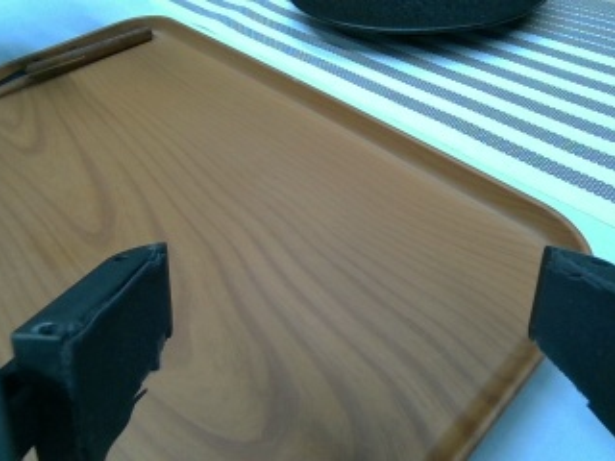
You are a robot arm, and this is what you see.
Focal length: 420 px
Q1. i need the depth for the surface at 310,302
A) 12.0 inches
B) 3.5 inches
C) 6.5 inches
A1. C) 6.5 inches

Q2. If I'm looking through this camera, how far away is the fork located at 93,52?
A) 12.7 inches
B) 6.3 inches
A2. A) 12.7 inches

Q3. From the camera's point of view, how much farther is the surface at 460,60 than the surface at 552,415?
A) 1.8 inches
B) 6.1 inches
C) 3.4 inches
D) 11.1 inches
A3. B) 6.1 inches

